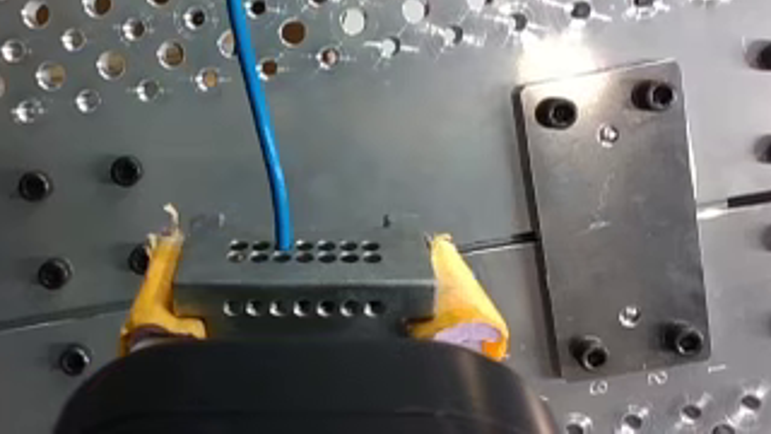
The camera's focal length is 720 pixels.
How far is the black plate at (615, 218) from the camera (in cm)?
23.7
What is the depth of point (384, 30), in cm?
23.2
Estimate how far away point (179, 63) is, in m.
0.235
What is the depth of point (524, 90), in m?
0.231
